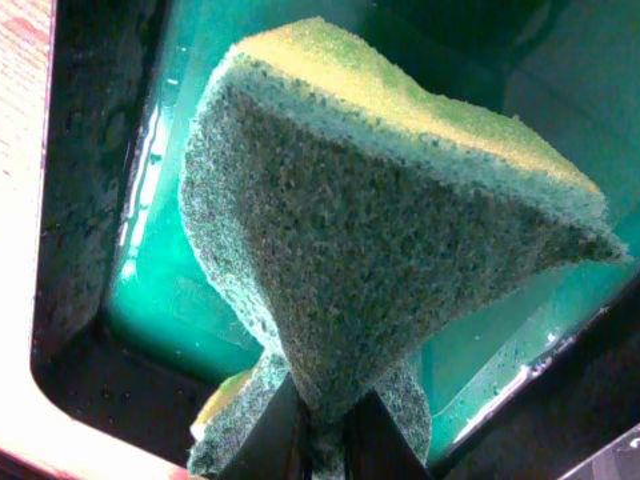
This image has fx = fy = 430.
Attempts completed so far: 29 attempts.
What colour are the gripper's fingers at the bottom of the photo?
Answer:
The gripper's fingers are black.
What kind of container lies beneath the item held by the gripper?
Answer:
A dark tray with a green interior
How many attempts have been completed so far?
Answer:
A total of 29 attempts have been completed so far.
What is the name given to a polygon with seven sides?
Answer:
A heptagon
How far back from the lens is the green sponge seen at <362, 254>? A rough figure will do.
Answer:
7 centimeters
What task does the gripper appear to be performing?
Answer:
Handling a sponge over a tray
